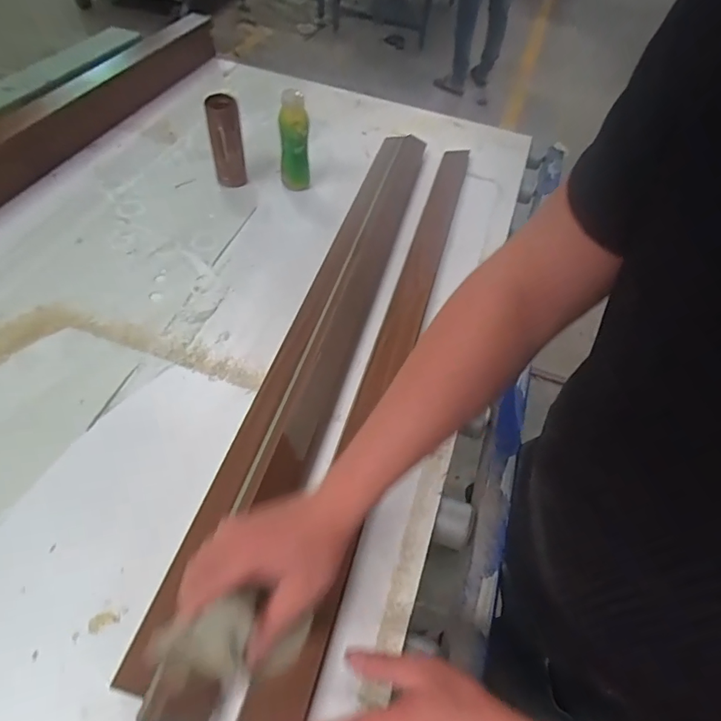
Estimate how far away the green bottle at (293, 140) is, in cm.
84.0
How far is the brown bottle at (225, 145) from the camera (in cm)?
85.7
